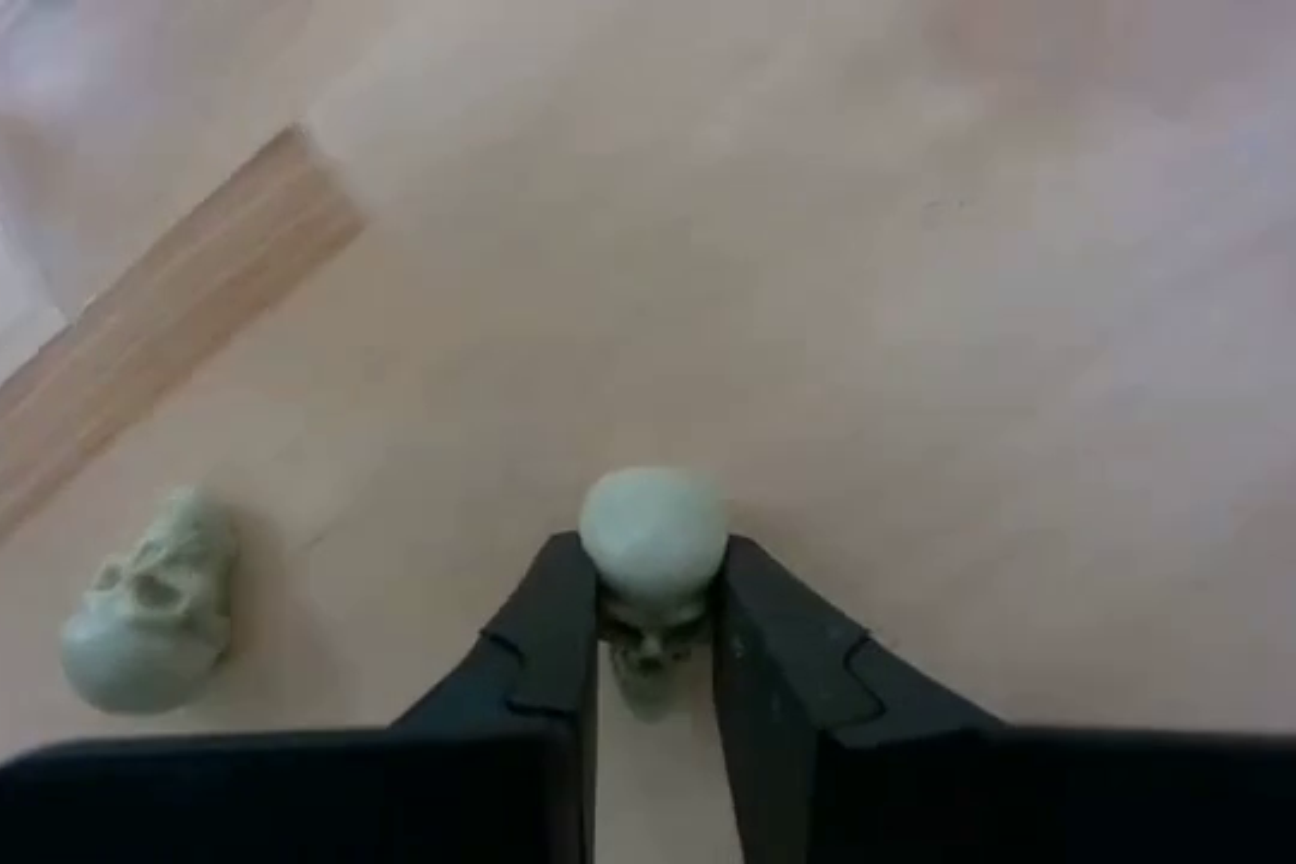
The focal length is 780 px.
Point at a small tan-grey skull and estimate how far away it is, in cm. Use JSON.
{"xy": [147, 627], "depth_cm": 11.5}
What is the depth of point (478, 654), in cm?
7.1
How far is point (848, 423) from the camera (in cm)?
11.3
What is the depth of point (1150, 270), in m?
0.107
